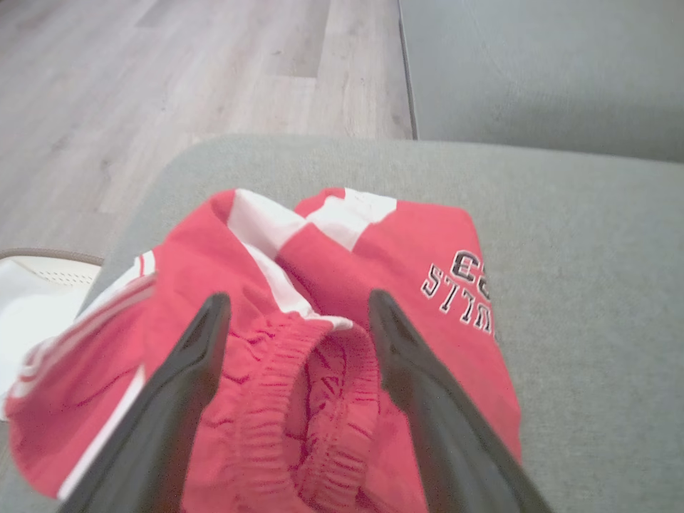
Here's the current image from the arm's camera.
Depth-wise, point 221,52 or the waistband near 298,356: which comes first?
waistband near 298,356
